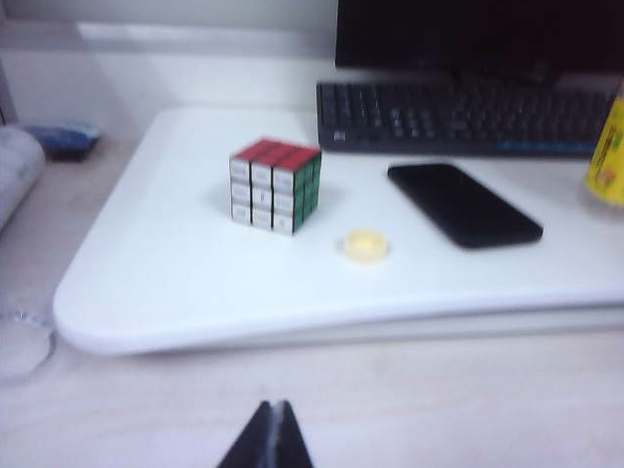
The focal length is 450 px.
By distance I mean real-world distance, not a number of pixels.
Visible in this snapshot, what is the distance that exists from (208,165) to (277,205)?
158 mm

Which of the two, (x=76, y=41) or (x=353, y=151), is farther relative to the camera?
(x=76, y=41)

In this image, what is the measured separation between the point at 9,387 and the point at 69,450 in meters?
0.07

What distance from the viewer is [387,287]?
0.32m

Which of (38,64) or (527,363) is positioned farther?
(38,64)

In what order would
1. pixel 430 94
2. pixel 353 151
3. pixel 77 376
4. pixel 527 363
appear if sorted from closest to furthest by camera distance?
pixel 77 376 → pixel 527 363 → pixel 353 151 → pixel 430 94

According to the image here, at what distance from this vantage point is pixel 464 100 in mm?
591

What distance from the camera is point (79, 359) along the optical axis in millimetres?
320

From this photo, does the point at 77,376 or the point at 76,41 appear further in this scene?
the point at 76,41

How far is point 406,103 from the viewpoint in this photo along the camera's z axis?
58.2 centimetres

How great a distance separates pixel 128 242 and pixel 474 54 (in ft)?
1.57

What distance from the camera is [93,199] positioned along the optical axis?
1.691ft

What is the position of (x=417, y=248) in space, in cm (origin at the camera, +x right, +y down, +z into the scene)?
(8.5, 1.2, 36.3)

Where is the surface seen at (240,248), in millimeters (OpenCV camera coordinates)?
(-56, 11, 352)

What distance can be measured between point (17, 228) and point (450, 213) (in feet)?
1.37

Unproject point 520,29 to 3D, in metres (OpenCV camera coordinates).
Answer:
(0.261, -0.256, 0.561)

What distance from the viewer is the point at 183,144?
53.6 cm

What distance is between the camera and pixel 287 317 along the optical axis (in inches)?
11.52

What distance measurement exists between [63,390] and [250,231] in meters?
0.17

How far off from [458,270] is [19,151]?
46.2 cm

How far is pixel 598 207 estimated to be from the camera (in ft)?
1.43

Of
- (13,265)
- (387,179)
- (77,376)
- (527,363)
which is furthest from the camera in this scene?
(387,179)

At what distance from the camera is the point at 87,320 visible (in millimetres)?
278
